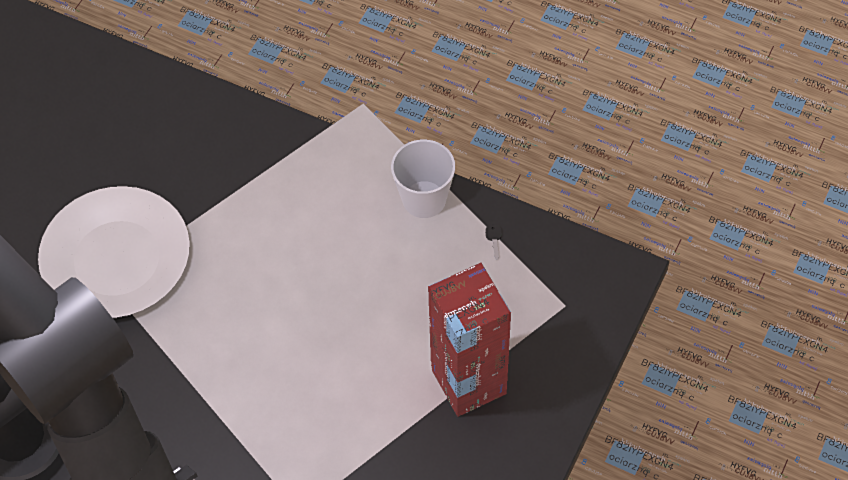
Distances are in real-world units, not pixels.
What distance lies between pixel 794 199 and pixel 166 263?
4.169 ft

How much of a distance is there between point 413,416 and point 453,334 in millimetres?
213

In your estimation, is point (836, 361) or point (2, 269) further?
point (836, 361)

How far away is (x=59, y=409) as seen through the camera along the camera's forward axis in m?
1.36

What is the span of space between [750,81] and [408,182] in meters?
1.10

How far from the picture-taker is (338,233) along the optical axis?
2113mm

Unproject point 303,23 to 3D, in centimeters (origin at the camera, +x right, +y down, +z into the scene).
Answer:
(-22.9, -41.1, 309.9)

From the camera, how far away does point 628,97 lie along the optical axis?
3000 mm

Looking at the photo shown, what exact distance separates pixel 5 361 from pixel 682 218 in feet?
5.70

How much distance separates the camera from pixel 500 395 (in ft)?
6.53

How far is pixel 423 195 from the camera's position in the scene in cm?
205.2

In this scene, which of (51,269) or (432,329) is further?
(51,269)

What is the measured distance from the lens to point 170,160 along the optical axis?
2.17 meters

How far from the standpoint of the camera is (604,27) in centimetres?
308.1

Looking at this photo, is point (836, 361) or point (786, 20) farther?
point (786, 20)

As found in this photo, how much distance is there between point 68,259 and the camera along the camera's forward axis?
2094 millimetres

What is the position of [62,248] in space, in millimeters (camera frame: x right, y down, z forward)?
(-464, 11, 2098)
